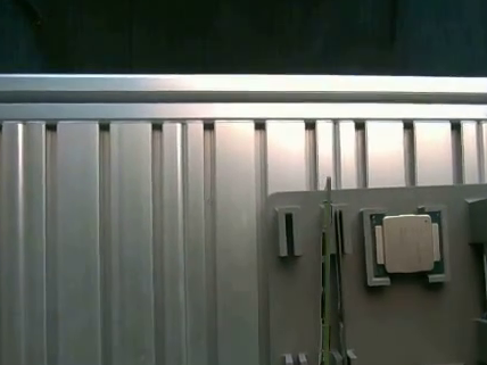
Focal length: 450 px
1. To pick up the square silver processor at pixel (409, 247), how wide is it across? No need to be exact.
Somewhere near 0.04 m.
